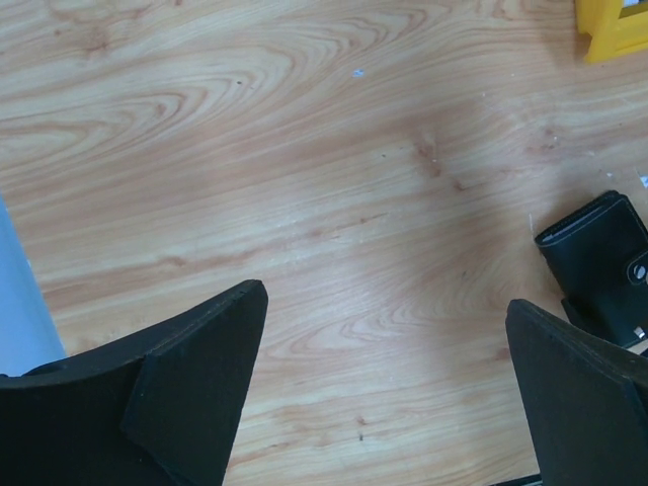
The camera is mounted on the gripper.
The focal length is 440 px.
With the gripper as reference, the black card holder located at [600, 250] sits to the right.
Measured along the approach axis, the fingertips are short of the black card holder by 118 millimeters.
